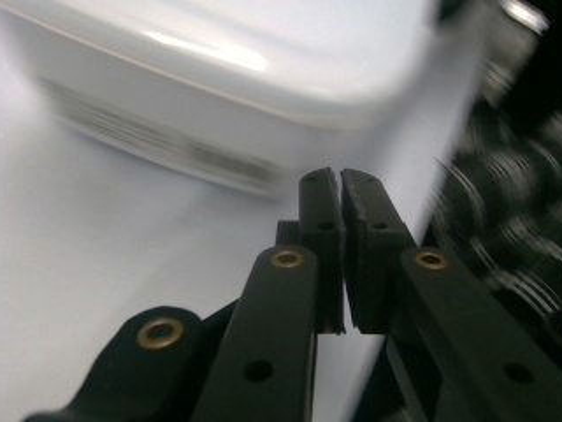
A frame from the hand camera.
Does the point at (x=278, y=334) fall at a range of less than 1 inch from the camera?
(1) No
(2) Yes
(1) No
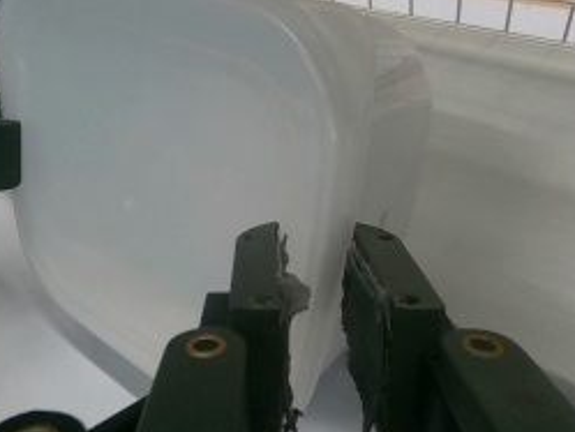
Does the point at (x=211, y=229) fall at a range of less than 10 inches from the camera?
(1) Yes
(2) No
(1) Yes
